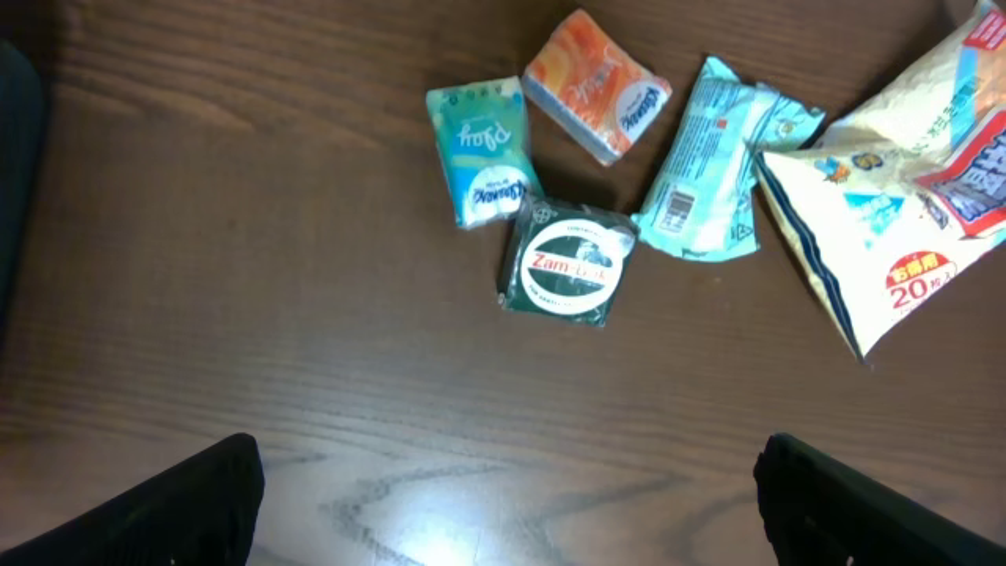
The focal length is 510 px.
Give a pixel on the scale, and its distance along the optical axis in centimeters. Answer in JSON. Answer: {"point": null, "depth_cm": null}
